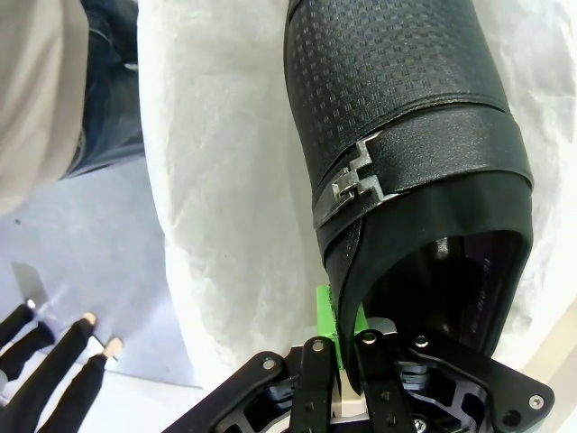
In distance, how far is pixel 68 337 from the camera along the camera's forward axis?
4.638 ft

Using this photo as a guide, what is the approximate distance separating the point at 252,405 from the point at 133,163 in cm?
133.3

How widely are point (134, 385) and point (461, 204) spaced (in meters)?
2.231

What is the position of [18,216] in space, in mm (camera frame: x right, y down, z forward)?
(-1551, -31, 1389)

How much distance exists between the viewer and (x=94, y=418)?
2.001 metres

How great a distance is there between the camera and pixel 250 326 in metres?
0.198

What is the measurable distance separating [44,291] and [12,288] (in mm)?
404

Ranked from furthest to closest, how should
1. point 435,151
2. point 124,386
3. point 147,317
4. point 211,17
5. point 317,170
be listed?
point 124,386
point 147,317
point 211,17
point 317,170
point 435,151

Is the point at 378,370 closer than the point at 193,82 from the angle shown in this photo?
Yes

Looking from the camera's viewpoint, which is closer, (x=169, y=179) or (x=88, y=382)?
(x=169, y=179)

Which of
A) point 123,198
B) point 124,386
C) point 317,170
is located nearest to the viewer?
point 317,170

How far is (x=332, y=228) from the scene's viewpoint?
4.35 inches

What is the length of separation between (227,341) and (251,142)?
0.393 ft

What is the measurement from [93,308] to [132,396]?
71.4 centimetres

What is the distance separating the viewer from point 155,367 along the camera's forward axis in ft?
5.521

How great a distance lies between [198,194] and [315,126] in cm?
7.7

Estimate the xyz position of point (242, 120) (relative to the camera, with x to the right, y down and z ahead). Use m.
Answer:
(-0.027, -0.055, 0.170)

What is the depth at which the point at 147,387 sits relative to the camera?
173.6 centimetres

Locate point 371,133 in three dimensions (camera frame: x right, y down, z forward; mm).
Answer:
(25, -28, 99)

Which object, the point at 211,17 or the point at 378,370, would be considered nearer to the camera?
the point at 378,370

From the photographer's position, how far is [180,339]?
155.9 cm

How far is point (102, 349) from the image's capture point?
5.366 feet

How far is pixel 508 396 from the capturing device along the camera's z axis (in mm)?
67
